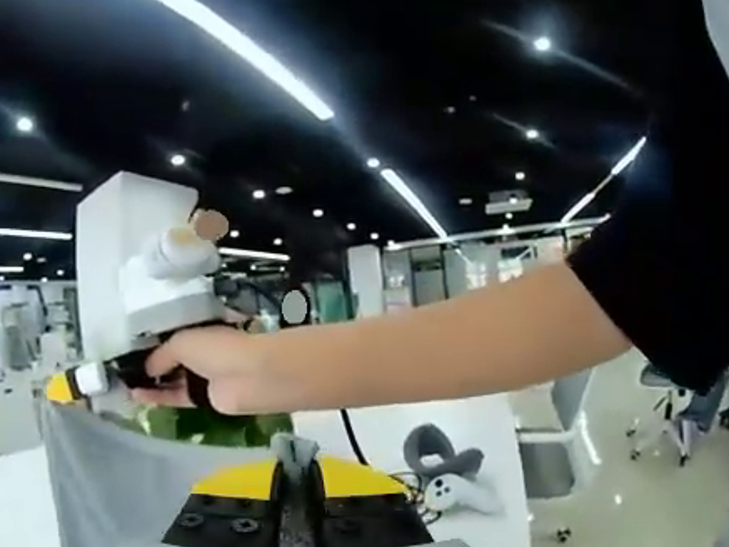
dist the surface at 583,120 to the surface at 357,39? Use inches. Roughly 122.3 in in a straight line.
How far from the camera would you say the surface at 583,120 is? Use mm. The depth is 3566 mm.
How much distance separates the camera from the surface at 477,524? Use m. It's about 0.415 m away.
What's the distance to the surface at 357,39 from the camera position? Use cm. I'd say 229.2 cm.
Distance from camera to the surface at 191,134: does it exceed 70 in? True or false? true
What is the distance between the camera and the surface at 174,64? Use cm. Its depth is about 206.4 cm.
